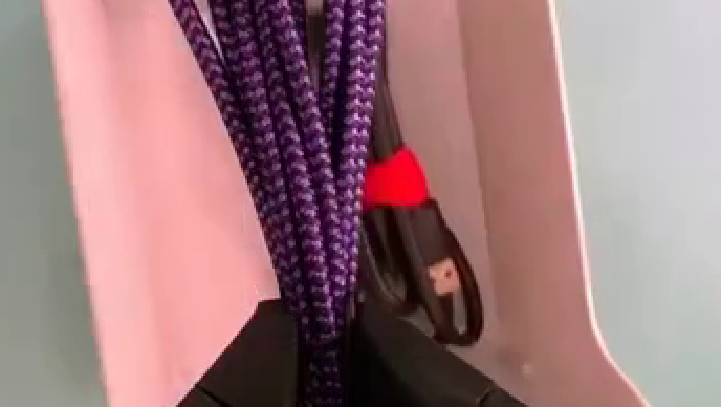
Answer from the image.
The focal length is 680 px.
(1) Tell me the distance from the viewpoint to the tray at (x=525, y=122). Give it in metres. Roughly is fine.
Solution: About 0.23m
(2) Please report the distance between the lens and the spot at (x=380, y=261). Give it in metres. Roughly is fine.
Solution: About 0.22m
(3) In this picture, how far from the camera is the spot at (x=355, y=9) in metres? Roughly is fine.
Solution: About 0.10m
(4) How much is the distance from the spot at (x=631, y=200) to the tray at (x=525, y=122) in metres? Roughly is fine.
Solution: About 0.07m
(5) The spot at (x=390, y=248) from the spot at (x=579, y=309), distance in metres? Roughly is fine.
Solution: About 0.07m
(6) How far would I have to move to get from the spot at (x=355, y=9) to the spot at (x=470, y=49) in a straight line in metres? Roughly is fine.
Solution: About 0.15m
